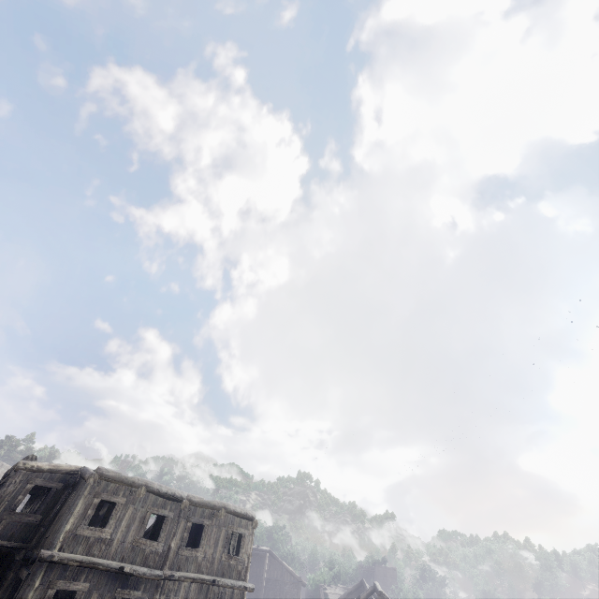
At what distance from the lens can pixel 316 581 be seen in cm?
4725

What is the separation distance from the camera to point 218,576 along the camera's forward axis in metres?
14.3

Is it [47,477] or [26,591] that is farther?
[47,477]

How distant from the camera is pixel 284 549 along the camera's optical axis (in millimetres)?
56031

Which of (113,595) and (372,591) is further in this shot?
(372,591)

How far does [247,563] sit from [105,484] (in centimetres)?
841

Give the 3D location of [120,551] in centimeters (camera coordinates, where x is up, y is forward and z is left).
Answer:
(-1034, 1228, 735)

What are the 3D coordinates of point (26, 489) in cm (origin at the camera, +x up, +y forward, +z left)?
(-810, 1274, 1161)

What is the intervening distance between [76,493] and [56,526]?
1127mm

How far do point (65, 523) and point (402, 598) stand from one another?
61.4 metres

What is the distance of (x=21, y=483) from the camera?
41.9 ft

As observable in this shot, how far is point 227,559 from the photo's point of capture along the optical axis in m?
14.8

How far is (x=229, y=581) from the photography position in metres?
14.4

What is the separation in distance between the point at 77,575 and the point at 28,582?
1438mm

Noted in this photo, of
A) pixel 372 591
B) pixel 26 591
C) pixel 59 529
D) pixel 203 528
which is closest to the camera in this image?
pixel 26 591

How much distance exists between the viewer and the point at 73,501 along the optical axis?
477 inches

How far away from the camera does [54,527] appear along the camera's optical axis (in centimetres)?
1170

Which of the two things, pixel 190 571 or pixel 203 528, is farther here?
pixel 203 528

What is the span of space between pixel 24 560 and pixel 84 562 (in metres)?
2.54

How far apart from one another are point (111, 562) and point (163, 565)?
2.22 metres

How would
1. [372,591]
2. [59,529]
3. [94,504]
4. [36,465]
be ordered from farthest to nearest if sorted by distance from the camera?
[372,591], [36,465], [94,504], [59,529]

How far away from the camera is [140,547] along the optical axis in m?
12.8

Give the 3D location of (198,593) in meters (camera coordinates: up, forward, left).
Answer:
(-13.20, 13.43, 4.51)
